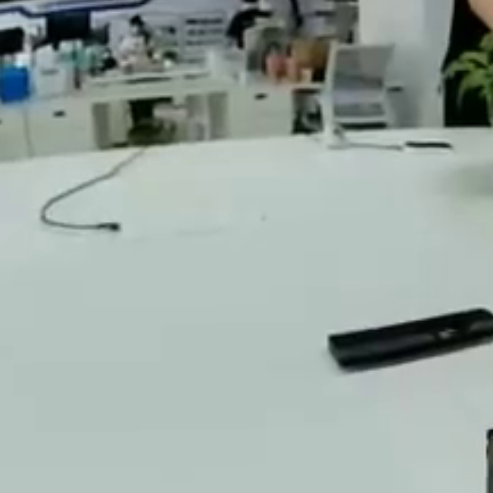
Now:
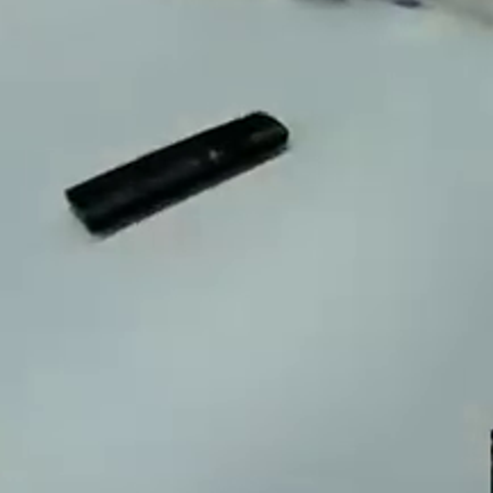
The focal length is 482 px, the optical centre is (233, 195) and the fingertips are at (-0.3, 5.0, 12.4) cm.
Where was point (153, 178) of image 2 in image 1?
[396, 340]
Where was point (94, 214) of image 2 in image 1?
[348, 355]
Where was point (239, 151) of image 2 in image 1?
[463, 333]
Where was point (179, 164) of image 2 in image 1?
[416, 334]
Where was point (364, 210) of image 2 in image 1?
out of view
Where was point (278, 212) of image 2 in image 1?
[482, 382]
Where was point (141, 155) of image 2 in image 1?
[390, 325]
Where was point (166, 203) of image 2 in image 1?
[403, 359]
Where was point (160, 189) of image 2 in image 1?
[400, 348]
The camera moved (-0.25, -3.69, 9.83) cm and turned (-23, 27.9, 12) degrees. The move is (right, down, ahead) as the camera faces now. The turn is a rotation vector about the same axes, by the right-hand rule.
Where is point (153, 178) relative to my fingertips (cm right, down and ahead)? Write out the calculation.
Same point in image 1: (396, 340)
Lens distortion: too large to triangulate
Depth: about 28.6 cm
Right of the camera = (x - centre x) * depth / focal length = (153 - 233) * 28.6 / 482 = -4.7 cm
Down from the camera = (y - centre y) * depth / focal length = (178 - 195) * 28.6 / 482 = -1.0 cm
From the fingertips = (right, down, depth) - fingertips = (-4.7, -1.0, 28.6) - (-0.3, 5.0, 12.4) = (-4.4, -6.0, 16.2) cm
Between the fingers? no
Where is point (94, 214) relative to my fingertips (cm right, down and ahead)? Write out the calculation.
Same point in image 1: (348, 355)
Lens distortion: too large to triangulate
Depth: about 26.2 cm
Right of the camera: about -7.8 cm
Down from the camera: about 1.1 cm
From the fingertips = (right, down, depth) - fingertips = (-7.8, 1.1, 26.2) - (-0.3, 5.0, 12.4) = (-7.5, -3.9, 13.8) cm
Between the fingers? no
